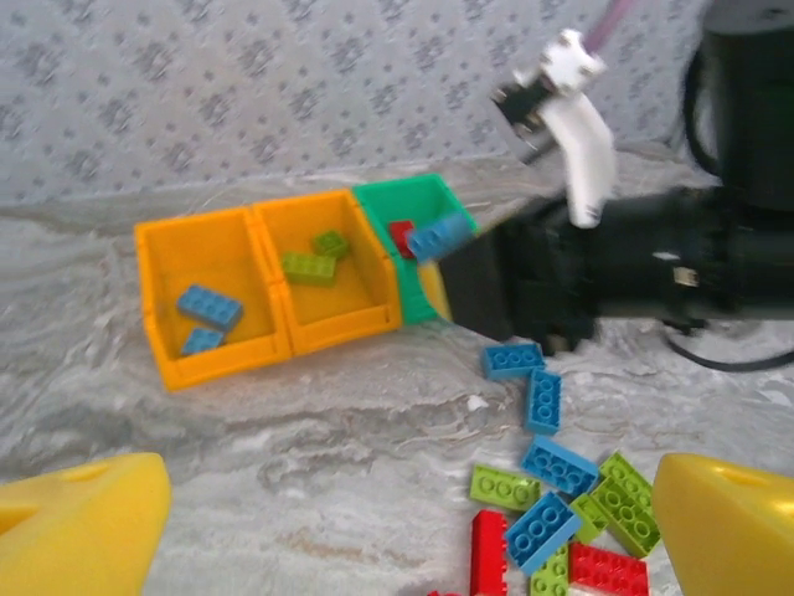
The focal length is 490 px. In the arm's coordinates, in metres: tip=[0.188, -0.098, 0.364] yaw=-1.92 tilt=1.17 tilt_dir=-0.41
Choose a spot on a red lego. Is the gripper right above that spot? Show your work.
Red lego: pixel (489, 527)
Spot straight below the gripper: below the image
Gap right in the image ≈ 0.108 m
Gap up in the image ≈ 0.087 m
Image right, in the arm's axes = (cos(yaw), sin(yaw)) = (cos(-1.92), sin(-1.92)) = (-0.342, -0.940)
Image up, in the arm's axes = (-sin(yaw), cos(yaw)) = (0.940, -0.342)
Move = gap right · image right + gap up · image up = 0.108 · (-0.342, -0.940) + 0.087 · (0.940, -0.342) = (0.045, -0.131) m
Goal = tip + move = (0.188, -0.098) + (0.045, -0.131) = (0.233, -0.229) m
Length of the move = √(0.045² + (-0.131)²) = 0.139 m
Lined up (within 0.02 m)? 0.139 ≥ 0.02, so no
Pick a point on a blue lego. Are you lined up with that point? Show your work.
Blue lego: pixel (547, 527)
Spot straight below the gripper: below the image
Gap right in the image ≈ 0.156 m
Gap up in the image ≈ 0.088 m
Image right, in the arm's axes = (cos(yaw), sin(yaw)) = (cos(-1.92), sin(-1.92)) = (-0.342, -0.940)
Image up, in the arm's axes = (-sin(yaw), cos(yaw)) = (0.940, -0.342)
Move = gap right · image right + gap up · image up = 0.156 · (-0.342, -0.940) + 0.088 · (0.940, -0.342) = (0.029, -0.177) m
Goal = tip + move = (0.188, -0.098) + (0.029, -0.177) = (0.217, -0.275) m
Length of the move = √(0.029² + (-0.177)²) = 0.179 m
Lined up (within 0.02 m)? 0.179 ≥ 0.02, so no
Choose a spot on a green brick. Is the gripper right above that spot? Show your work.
Green brick: pixel (511, 491)
Spot straight below the gripper: below the image
Gap right in the image ≈ 0.138 m
Gap up in the image ≈ 0.125 m
Image right, in the arm's axes = (cos(yaw), sin(yaw)) = (cos(-1.92), sin(-1.92)) = (-0.342, -0.940)
Image up, in the arm's axes = (-sin(yaw), cos(yaw)) = (0.940, -0.342)
Move = gap right · image right + gap up · image up = 0.138 · (-0.342, -0.940) + 0.125 · (0.940, -0.342) = (0.070, -0.172) m
Goal = tip + move = (0.188, -0.098) + (0.070, -0.172) = (0.258, -0.270) m
Length of the move = √(0.070² + (-0.172)²) = 0.186 m
Lined up (within 0.02 m)? 0.186 ≥ 0.02, so no
